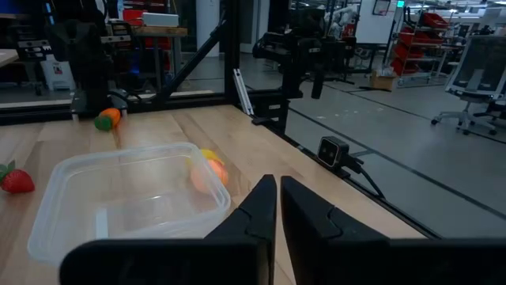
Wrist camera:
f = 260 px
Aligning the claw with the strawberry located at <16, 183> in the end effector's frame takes 34.4 cm to the left and 11.7 cm down.
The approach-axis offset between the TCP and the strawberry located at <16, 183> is 21.8 cm.
